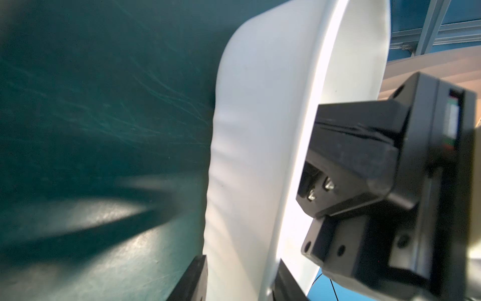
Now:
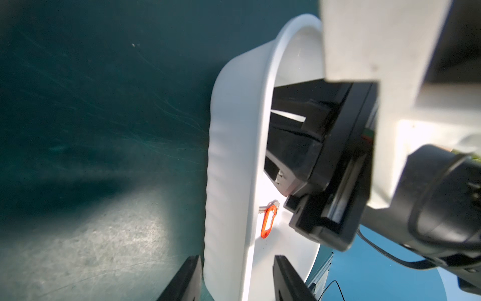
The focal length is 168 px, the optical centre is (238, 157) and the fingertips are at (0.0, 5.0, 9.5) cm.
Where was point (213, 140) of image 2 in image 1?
[218, 133]
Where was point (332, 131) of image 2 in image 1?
[408, 134]
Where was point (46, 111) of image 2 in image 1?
out of view
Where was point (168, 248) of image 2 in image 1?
[156, 269]
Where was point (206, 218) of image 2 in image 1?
[205, 229]
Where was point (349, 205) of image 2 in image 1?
[442, 252]
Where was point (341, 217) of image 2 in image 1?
[431, 271]
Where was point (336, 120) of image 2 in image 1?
[409, 120]
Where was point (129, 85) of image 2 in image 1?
[88, 43]
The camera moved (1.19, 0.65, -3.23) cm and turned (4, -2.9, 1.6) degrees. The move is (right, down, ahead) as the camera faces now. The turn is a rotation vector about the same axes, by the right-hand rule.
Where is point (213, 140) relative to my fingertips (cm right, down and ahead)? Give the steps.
Same point in image 1: (218, 133)
Lens distortion: small
With the camera's turn undone = (218, 133) rotated by (-4, 2.9, -1.6) degrees = (226, 145)
Parallax in x = 226 - 213 = 13 px
Pixels from centre = 226 - 238 = -12 px
Depth = (focal length · move right - pixels from centre · move ahead) / parallax = (168 · 1.19 - (-12) · (-3.23)) / 13 = (199.92 - 38.76) / 13 = 161.16 / 13 = 12.4 cm
Right of the camera = (x - centre x) · depth / focal length = (213 - 238) · 12.4 / 168 = -1.8 cm
Down from the camera = (y - centre y) · depth / focal length = (140 - 157) · 12.4 / 168 = -1.3 cm
From the fingertips = (right, down, depth) - fingertips = (-1.8, -1.3, 12.4) - (0.0, 5.0, 9.5) = (-1.8, -6.3, 2.9) cm
Is that point where the fingertips would close? no
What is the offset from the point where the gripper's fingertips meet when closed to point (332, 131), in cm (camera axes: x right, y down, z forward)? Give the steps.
Same point in image 1: (408, 134)
Lens distortion: small
With the camera's turn undone = (408, 134) rotated by (-4, 2.9, -1.6) degrees = (424, 140)
Parallax in x = 424 - 332 = 92 px
Pixels from centre = 424 - 238 = 186 px
Depth = (focal length · move right - pixels from centre · move ahead) / parallax = (168 · 1.19 - 186 · (-3.23)) / 92 = (199.92 - (-600.78)) / 92 = 800.7 / 92 = 8.7 cm
Right of the camera = (x - centre x) · depth / focal length = (332 - 238) · 8.7 / 168 = 4.9 cm
Down from the camera = (y - centre y) · depth / focal length = (131 - 157) · 8.7 / 168 = -1.3 cm
From the fingertips = (right, down, depth) - fingertips = (4.9, -1.3, 8.7) - (0.0, 5.0, 9.5) = (4.9, -6.3, -0.8) cm
Is that point where the fingertips would close? no
